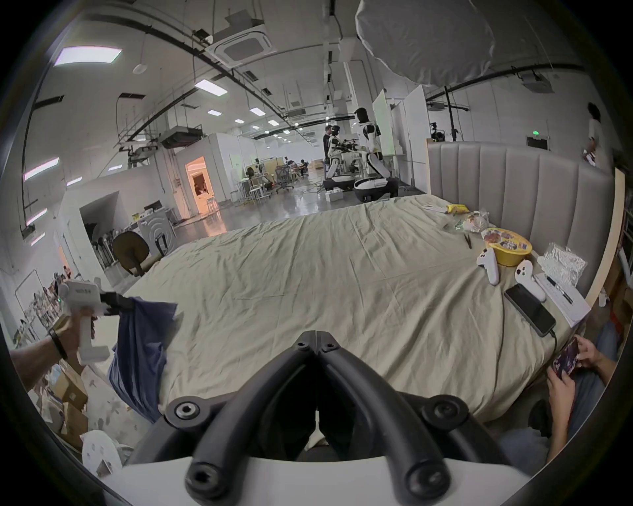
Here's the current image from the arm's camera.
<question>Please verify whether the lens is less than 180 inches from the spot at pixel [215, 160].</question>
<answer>No</answer>
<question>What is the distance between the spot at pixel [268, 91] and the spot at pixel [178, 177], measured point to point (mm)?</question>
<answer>5342 millimeters</answer>
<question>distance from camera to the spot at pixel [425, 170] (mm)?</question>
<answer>2524 millimeters</answer>
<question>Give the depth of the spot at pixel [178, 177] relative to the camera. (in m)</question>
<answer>6.098 meters</answer>
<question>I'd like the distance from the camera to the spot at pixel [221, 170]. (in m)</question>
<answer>6.245 meters</answer>
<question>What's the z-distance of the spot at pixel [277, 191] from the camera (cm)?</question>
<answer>624.0 centimeters</answer>
